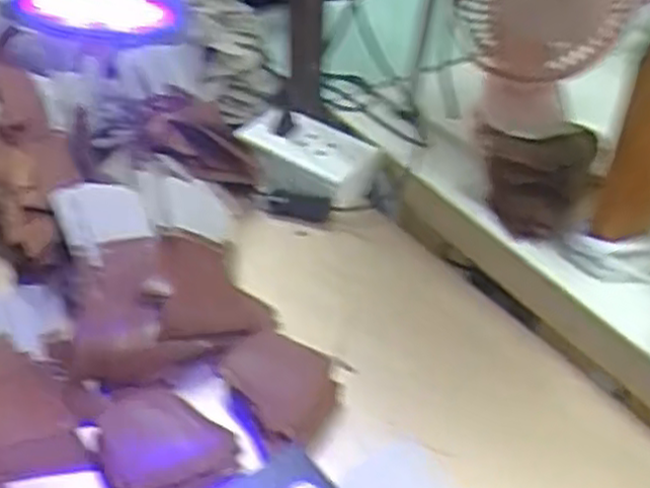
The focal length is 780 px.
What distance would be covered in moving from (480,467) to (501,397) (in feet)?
0.19

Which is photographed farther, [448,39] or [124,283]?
[448,39]

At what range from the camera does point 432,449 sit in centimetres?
51.8

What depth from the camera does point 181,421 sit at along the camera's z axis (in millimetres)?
502

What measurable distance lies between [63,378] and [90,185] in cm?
14.9

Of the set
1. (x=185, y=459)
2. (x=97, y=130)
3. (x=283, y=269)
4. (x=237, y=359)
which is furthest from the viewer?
(x=97, y=130)

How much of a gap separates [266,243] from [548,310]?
0.24 m

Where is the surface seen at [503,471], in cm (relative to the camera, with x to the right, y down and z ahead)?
(11.7, 14.9, 50.6)

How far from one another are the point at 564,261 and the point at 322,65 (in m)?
0.32

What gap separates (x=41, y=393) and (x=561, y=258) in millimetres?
394

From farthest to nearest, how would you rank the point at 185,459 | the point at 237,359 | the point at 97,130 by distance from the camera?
the point at 97,130 > the point at 237,359 > the point at 185,459

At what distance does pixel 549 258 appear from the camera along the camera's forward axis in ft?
1.99

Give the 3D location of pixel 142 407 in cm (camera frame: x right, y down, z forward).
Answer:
(-12.1, 10.8, 50.9)

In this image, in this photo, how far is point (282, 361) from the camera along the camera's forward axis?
21.31 inches

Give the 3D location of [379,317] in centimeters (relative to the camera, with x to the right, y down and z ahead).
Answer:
(4.2, 5.7, 60.1)

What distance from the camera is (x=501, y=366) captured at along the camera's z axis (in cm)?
57.2

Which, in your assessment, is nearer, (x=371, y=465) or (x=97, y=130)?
(x=371, y=465)

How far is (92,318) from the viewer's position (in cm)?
54.8

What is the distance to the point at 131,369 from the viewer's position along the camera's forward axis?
1.781ft

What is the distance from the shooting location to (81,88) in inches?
29.11

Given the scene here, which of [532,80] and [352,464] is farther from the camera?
[532,80]

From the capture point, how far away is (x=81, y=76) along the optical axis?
0.73 m

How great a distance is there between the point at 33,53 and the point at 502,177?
0.44 metres
